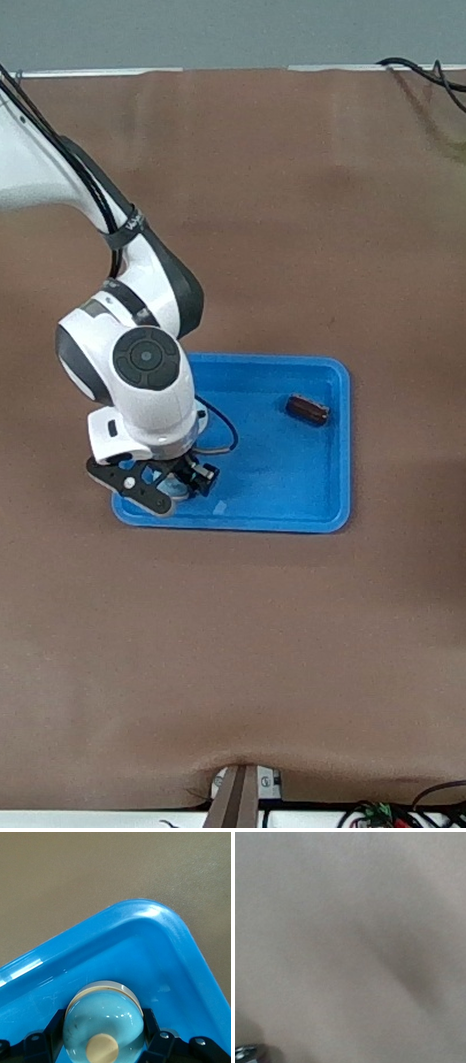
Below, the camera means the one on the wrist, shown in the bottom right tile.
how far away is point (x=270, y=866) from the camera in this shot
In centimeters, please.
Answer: It's about 19.5 centimeters away.
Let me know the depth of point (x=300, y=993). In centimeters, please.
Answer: Its depth is about 20.3 centimeters.
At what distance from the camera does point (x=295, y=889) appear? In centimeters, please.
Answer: Point (x=295, y=889) sits about 19.5 centimeters away.
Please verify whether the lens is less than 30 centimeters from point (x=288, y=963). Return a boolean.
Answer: true
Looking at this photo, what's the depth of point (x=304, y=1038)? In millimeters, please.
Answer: Close to 207 millimeters.
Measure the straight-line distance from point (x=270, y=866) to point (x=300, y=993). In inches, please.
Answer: It's about 2.3 inches.
